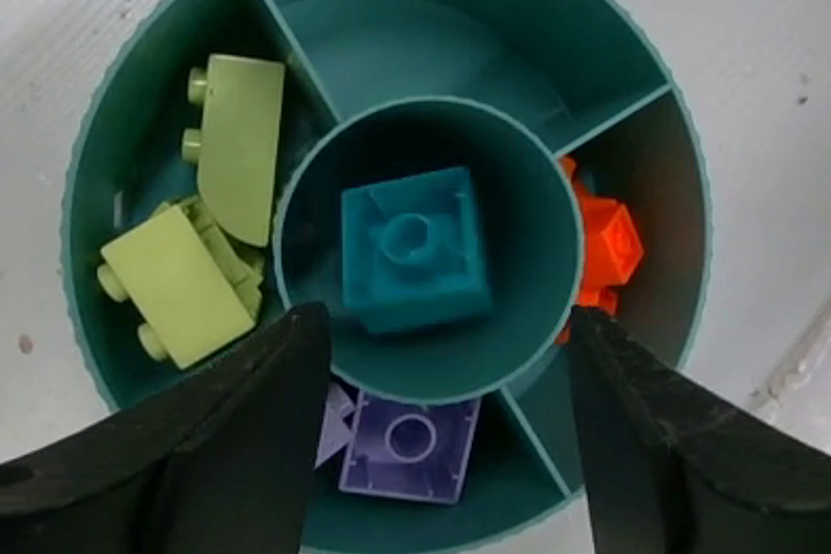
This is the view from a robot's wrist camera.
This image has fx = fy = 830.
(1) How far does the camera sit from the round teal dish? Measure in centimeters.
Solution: 25.0cm
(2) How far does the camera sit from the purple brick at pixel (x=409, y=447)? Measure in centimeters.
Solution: 21.3cm
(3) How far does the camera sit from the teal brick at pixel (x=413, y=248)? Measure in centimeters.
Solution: 17.9cm
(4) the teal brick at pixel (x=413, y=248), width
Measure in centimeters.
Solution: 3.2cm
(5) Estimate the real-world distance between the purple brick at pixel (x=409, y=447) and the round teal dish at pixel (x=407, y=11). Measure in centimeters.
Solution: 12.7cm
